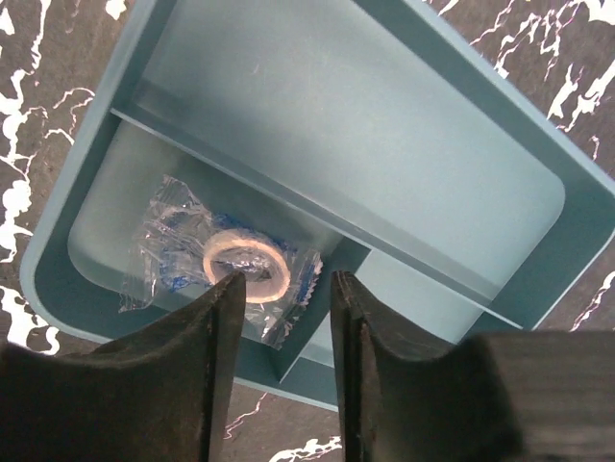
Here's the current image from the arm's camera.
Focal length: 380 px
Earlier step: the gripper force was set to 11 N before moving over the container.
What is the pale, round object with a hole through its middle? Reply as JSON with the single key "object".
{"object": "ring"}

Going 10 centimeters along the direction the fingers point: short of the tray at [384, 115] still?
no

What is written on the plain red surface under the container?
The surface under the container isn't plain red; it is dark with white marble-like veins, and no writing can be seen on it.

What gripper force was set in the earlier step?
The gripper force was set to 11 N.

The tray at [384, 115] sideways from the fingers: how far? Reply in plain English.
4.1 centimeters to the right or so.

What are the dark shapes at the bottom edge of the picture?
They are the two fingers of the gripper.

